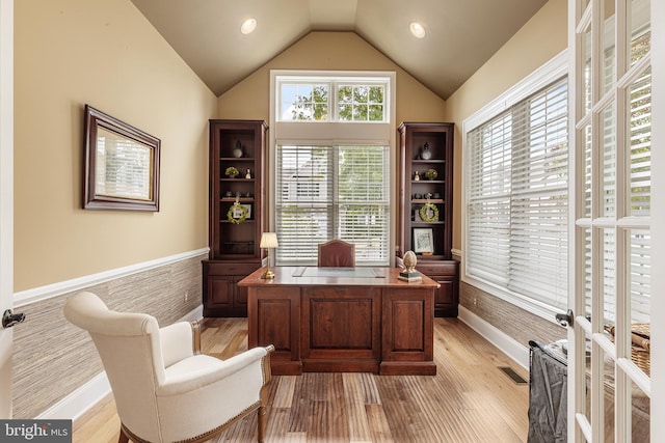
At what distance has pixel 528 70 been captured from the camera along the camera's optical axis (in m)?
3.01

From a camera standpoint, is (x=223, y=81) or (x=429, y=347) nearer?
(x=429, y=347)

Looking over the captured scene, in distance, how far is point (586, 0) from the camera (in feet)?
3.96

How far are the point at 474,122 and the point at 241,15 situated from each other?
2.84 metres

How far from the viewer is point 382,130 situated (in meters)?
4.99

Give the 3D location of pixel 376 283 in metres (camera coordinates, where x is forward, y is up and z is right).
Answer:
(2.88, -0.51, 0.36)

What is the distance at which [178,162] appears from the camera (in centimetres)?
378

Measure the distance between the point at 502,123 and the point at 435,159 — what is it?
4.91 ft

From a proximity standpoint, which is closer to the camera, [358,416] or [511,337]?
[358,416]

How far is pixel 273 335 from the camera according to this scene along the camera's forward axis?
2854 mm

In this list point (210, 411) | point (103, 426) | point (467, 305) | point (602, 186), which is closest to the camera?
point (602, 186)

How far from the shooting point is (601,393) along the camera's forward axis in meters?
1.01

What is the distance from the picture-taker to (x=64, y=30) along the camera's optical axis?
209 centimetres

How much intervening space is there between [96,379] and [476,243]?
12.5ft

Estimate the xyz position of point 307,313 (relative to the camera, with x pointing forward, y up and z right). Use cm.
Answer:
(287, -76, -21)

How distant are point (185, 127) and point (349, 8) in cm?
250

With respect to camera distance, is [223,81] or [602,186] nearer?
[602,186]

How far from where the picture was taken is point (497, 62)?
3.58 m

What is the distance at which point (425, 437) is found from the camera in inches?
80.0

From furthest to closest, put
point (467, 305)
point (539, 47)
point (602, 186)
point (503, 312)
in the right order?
point (467, 305), point (503, 312), point (539, 47), point (602, 186)

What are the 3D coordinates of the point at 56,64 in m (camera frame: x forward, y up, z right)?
(2.02, 0.91, -1.60)

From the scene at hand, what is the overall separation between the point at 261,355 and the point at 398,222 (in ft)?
11.6

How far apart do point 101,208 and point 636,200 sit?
2.80 metres
